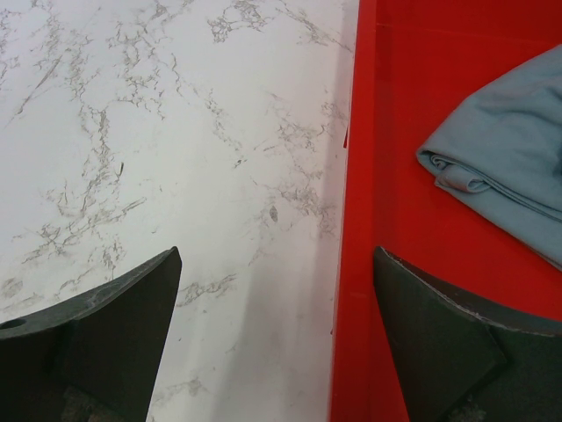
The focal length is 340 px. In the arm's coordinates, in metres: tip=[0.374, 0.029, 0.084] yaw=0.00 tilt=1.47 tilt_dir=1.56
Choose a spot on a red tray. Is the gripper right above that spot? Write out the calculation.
Red tray: pixel (426, 53)
Spot straight below the gripper: (272, 315)
Offset right in the image ≈ 0.160 m
Offset up in the image ≈ 0.268 m
Image right, in the arm's axes = (cos(yaw), sin(yaw)) = (cos(0.00), sin(0.00)) = (1.000, 0.000)
Image up, in the arm's axes = (-sin(yaw), cos(yaw)) = (0.000, 1.000)
Move = offset right * image right + offset up * image up = 0.160 * (1.000, 0.000) + 0.268 * (0.000, 1.000) = (0.160, 0.268) m
Goal = tip + move = (0.374, 0.029) + (0.160, 0.268) = (0.534, 0.297) m
Length of the move = sqrt(0.160^2 + 0.268^2) = 0.312 m
Lined up (within 0.02 m)? 0.312 >= 0.02, so no
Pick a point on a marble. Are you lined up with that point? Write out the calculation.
Marble: pixel (164, 123)
Spot straight below the gripper: (272, 315)
Offset right in the image ≈ -0.093 m
Offset up in the image ≈ 0.164 m
Image right, in the arm's axes = (cos(yaw), sin(yaw)) = (cos(0.00), sin(0.00)) = (1.000, 0.000)
Image up, in the arm's axes = (-sin(yaw), cos(yaw)) = (0.000, 1.000)
Move = offset right * image right + offset up * image up = -0.093 * (1.000, 0.000) + 0.164 * (0.000, 1.000) = (-0.093, 0.164) m
Goal = tip + move = (0.374, 0.029) + (-0.093, 0.164) = (0.281, 0.193) m
Length of the move = sqrt((-0.093)^2 + 0.164^2) = 0.189 m
Lined up (within 0.02 m)? 0.189 >= 0.02, so no
